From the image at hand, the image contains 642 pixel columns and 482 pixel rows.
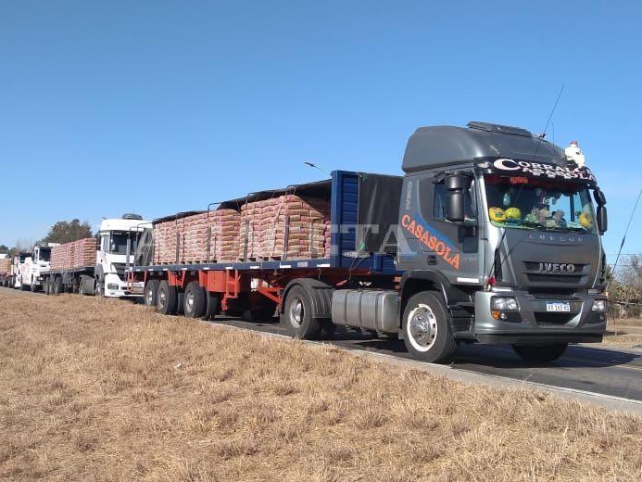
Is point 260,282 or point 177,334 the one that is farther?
point 260,282

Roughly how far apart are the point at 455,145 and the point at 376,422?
5617 mm

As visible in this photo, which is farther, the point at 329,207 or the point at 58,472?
the point at 329,207

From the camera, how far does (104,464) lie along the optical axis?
5873 mm

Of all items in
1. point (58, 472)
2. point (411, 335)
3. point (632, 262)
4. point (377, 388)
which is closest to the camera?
point (58, 472)

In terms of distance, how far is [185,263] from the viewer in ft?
65.6

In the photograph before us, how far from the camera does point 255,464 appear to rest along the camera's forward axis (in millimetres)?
5510

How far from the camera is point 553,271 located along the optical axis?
32.6 ft

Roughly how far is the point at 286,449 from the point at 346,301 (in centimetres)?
698

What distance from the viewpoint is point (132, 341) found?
1211cm

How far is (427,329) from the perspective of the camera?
10.7 metres

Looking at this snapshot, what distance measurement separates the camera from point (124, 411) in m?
7.56

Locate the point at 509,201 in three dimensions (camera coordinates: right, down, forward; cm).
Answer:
(268, -56, 1010)

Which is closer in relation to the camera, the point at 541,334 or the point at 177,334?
the point at 541,334

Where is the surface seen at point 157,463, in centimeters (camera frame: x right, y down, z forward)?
(-138, 189, 572)

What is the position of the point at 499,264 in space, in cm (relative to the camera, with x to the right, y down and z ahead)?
(244, 32, 970)

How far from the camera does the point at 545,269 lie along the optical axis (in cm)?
988

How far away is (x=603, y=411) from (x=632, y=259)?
30396 millimetres

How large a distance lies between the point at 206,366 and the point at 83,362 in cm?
234

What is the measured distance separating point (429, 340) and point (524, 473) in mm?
5852

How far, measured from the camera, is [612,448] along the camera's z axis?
5.23 metres

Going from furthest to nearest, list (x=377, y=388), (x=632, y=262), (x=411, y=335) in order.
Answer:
(x=632, y=262) > (x=411, y=335) > (x=377, y=388)

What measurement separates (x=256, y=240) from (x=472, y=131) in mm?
6652
